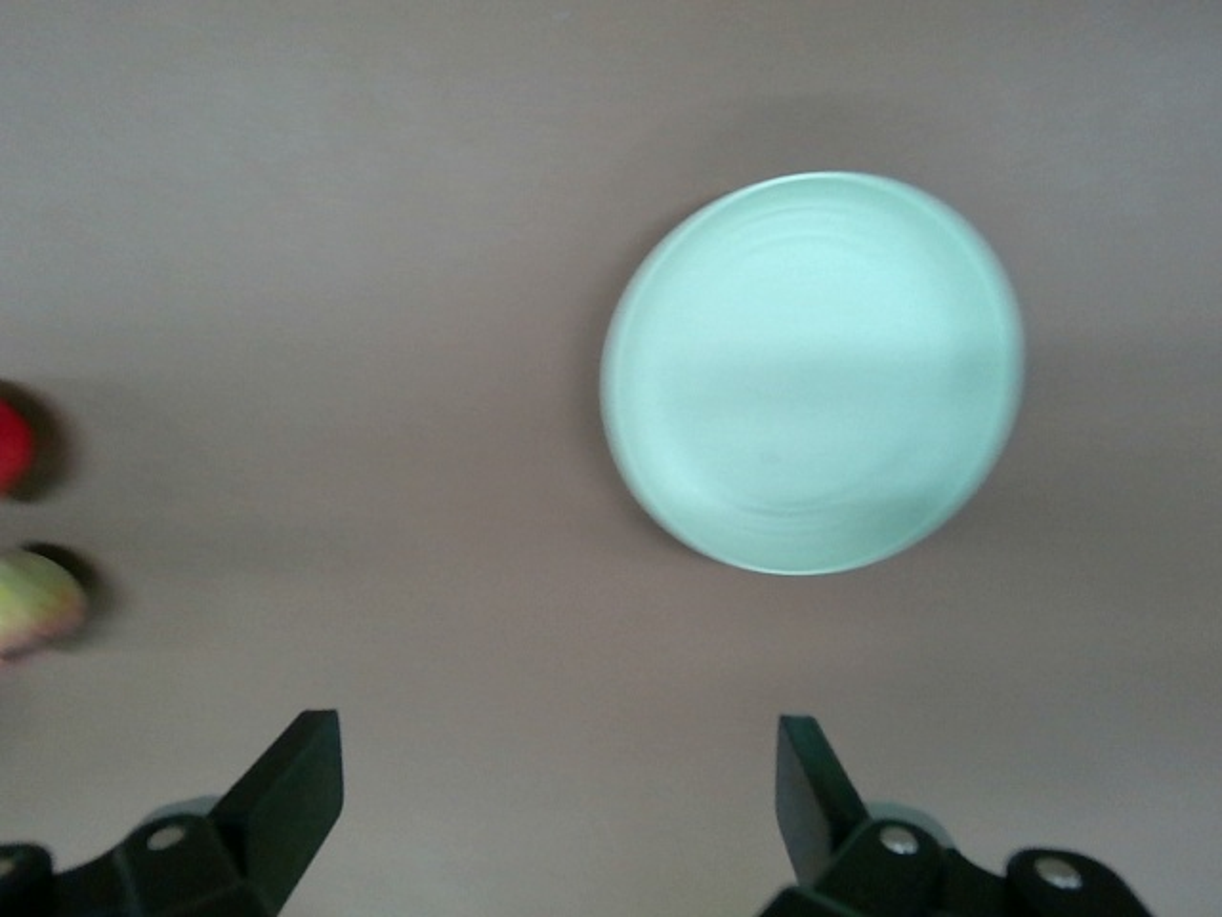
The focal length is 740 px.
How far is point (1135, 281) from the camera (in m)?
0.411
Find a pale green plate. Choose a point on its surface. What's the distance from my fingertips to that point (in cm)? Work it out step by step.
Where the fingertips would meet: pixel (567, 730), depth ≈ 16.4 cm
Pale green plate: pixel (812, 358), depth ≈ 42.4 cm
Ahead = object depth − fingertip depth = 42.4 − 16.4 = 26.0 cm
Right of the fingertips ≈ 12.4 cm
Down from the fingertips ≈ -11.9 cm
Total distance = √(ahead² + right² + down²) = √(26.0² + 12.4² + (-11.9)²) = 31.2 cm
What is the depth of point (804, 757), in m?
0.128
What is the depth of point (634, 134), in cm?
39.6
